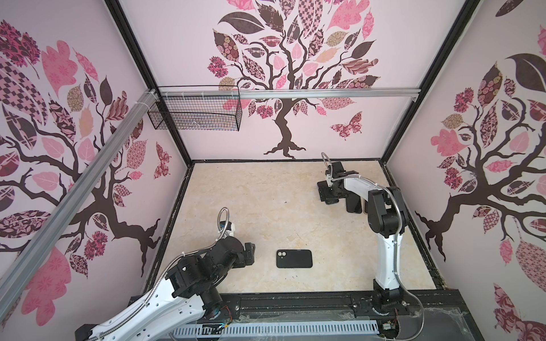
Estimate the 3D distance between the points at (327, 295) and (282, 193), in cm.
51.0
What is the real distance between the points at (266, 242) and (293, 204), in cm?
24.0
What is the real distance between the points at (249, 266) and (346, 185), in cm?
50.9
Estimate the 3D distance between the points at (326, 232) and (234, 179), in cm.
55.9
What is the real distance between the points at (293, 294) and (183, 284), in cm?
46.0
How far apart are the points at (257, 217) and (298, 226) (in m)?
0.20
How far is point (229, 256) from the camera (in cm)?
52.1
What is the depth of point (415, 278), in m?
0.83
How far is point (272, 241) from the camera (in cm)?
92.1
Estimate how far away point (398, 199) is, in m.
0.60
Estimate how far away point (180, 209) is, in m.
1.02
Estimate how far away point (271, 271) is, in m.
0.84
